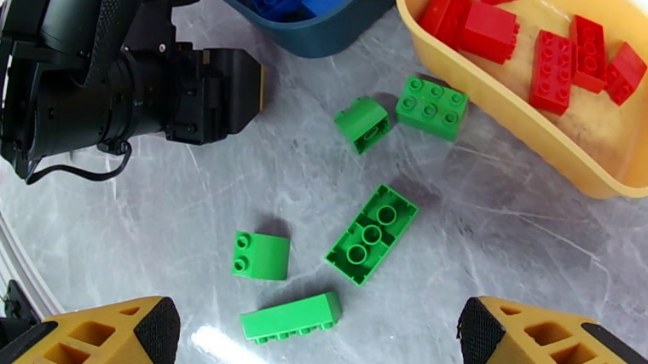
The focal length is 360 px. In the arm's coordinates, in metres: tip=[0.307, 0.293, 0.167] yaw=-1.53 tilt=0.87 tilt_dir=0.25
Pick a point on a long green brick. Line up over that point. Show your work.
Long green brick: pixel (378, 226)
Spot straight below the gripper: (376, 293)
Gap right in the image ≈ 0.005 m
Gap up in the image ≈ 0.046 m
Image right, in the arm's axes = (cos(yaw), sin(yaw)) = (cos(-1.53), sin(-1.53)) = (0.041, -0.999)
Image up, in the arm's axes = (-sin(yaw), cos(yaw)) = (0.999, 0.041)
Move = gap right * image right + gap up * image up = 0.005 * (0.041, -0.999) + 0.046 * (0.999, 0.041) = (0.046, -0.003) m
Goal = tip + move = (0.307, 0.293) + (0.046, -0.003) = (0.353, 0.290) m
Distance to move = sqrt(0.046^2 + (-0.003)^2) = 0.046 m
Lined up to begin with (within 0.02 m)? 0.046 >= 0.02, so no
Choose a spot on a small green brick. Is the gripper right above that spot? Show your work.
Small green brick: pixel (431, 106)
Spot straight below the gripper: (376, 293)
Gap right in the image ≈ 0.048 m
Gap up in the image ≈ 0.125 m
Image right, in the arm's axes = (cos(yaw), sin(yaw)) = (cos(-1.53), sin(-1.53)) = (0.041, -0.999)
Image up, in the arm's axes = (-sin(yaw), cos(yaw)) = (0.999, 0.041)
Move = gap right * image right + gap up * image up = 0.048 * (0.041, -0.999) + 0.125 * (0.999, 0.041) = (0.127, -0.043) m
Goal = tip + move = (0.307, 0.293) + (0.127, -0.043) = (0.434, 0.250) m
Distance to move = sqrt(0.127^2 + (-0.043)^2) = 0.134 m
Lined up (within 0.02 m)? 0.134 >= 0.02, so no
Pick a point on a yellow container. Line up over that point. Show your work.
Yellow container: pixel (597, 145)
Spot straight below the gripper: (376, 293)
Gap right in the image ≈ 0.189 m
Gap up in the image ≈ 0.087 m
Image right, in the arm's axes = (cos(yaw), sin(yaw)) = (cos(-1.53), sin(-1.53)) = (0.041, -0.999)
Image up, in the arm's axes = (-sin(yaw), cos(yaw)) = (0.999, 0.041)
Move = gap right * image right + gap up * image up = 0.189 * (0.041, -0.999) + 0.087 * (0.999, 0.041) = (0.095, -0.185) m
Goal = tip + move = (0.307, 0.293) + (0.095, -0.185) = (0.402, 0.108) m
Distance to move = sqrt(0.095^2 + (-0.185)^2) = 0.208 m
Lined up to begin with (within 0.02 m)? 0.208 >= 0.02, so no
